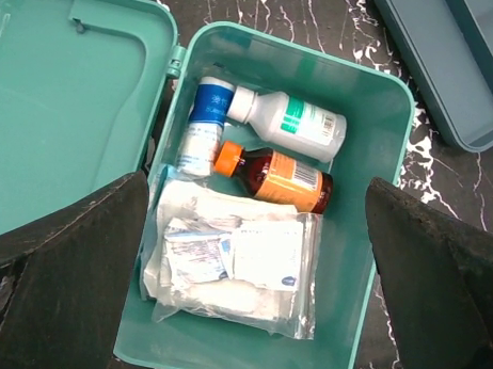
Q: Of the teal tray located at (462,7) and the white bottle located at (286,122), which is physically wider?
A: the teal tray
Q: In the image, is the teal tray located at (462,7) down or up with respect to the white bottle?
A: up
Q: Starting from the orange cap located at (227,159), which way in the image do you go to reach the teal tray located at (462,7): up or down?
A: up
